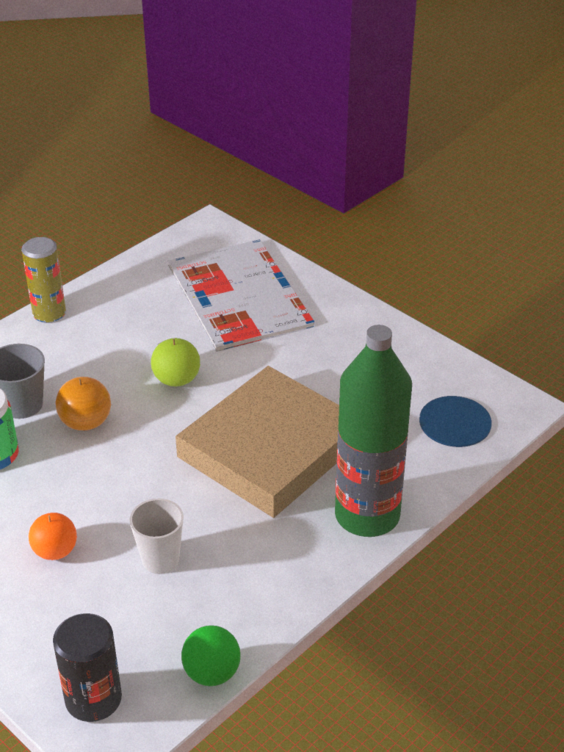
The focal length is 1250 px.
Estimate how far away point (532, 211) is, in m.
3.391
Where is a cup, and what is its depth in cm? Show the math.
Location: (157, 525)
Endpoints: (156, 499), (156, 573)
Span in pixels = 573 − 499 = 74 px
Physical span ≈ 9.6 cm
Depth = focal length × physical span / span in pixels = 1250 × 9.6 / 74 = 162.2 cm
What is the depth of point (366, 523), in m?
1.632
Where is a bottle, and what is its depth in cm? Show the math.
Location: (372, 438)
Endpoints: (338, 428), (408, 432)
Span in pixels = √((408 − 338)² + (432 − 428)²) = 70 px
Physical span ≈ 8.6 cm
Depth = focal length × physical span / span in pixels = 1250 × 8.6 / 70 = 153.6 cm
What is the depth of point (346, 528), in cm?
165.5
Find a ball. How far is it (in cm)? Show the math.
Location: (211, 655)
Endpoints: (189, 676), (232, 634)
Span in pixels = √((232 − 189)² + (676 − 634)²) = 60 px
Physical span ≈ 6.7 cm
Depth = focal length × physical span / span in pixels = 1250 × 6.7 / 60 = 139.6 cm
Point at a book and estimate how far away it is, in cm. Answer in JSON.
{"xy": [240, 295], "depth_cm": 202.3}
